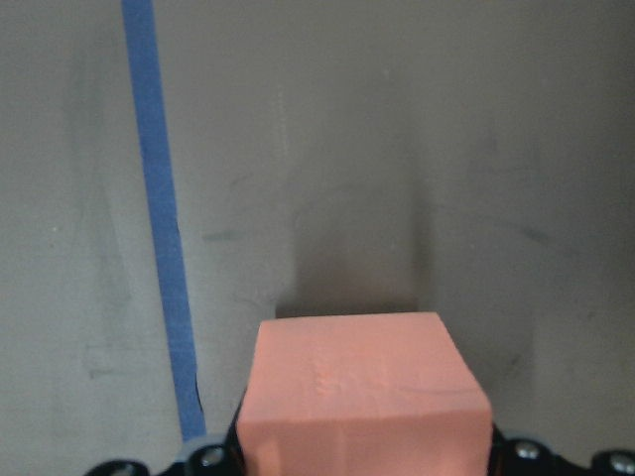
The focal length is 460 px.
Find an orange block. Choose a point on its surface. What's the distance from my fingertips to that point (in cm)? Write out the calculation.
Where the fingertips would meet: pixel (353, 405), depth ~ 16.0 cm
Orange block: pixel (373, 394), depth ~ 11.9 cm
Ahead = object depth - fingertip depth = 11.9 - 16.0 = -4.1 cm
Right of the fingertips ~ 0.2 cm
Down from the fingertips ~ -1.8 cm
Straight-line distance = sqrt(ahead**2 + right**2 + down**2) = sqrt((-4.1)**2 + 0.2**2 + (-1.8)**2) = 4.5 cm
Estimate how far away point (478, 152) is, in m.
0.156
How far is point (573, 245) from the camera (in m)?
0.163
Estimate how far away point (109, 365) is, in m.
0.178
